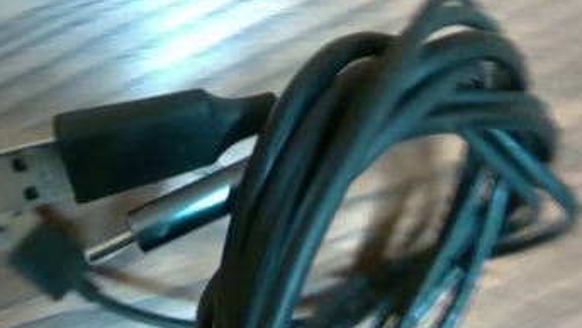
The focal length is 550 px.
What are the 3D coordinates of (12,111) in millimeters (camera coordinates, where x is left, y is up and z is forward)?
(75, 14, 142)

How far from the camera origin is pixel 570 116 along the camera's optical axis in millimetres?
211

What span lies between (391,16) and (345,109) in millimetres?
102

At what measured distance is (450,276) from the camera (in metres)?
0.20

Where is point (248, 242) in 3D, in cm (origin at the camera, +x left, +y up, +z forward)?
(0.6, -1.2, 8.1)

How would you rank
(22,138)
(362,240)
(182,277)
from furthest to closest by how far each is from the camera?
1. (362,240)
2. (182,277)
3. (22,138)

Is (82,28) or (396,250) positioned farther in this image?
(396,250)

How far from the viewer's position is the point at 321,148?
0.279 feet

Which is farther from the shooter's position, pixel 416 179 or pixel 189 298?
pixel 416 179

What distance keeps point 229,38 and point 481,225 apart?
10.4 cm

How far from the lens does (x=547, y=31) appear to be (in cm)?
20.2

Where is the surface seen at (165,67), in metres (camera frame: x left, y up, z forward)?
(0.036, 0.028, 0.155)

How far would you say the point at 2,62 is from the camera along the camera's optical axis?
14.0cm

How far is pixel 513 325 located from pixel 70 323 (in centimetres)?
15.8

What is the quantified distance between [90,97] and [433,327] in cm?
13.8

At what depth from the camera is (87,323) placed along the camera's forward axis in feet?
0.51

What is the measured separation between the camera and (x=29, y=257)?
0.14 m

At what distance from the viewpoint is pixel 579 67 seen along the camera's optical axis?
0.21 metres

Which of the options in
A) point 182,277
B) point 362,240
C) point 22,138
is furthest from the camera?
point 362,240

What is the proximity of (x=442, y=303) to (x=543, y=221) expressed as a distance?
5.0 centimetres

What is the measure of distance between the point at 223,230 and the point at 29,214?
55 millimetres

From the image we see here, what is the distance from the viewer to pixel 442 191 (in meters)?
0.19
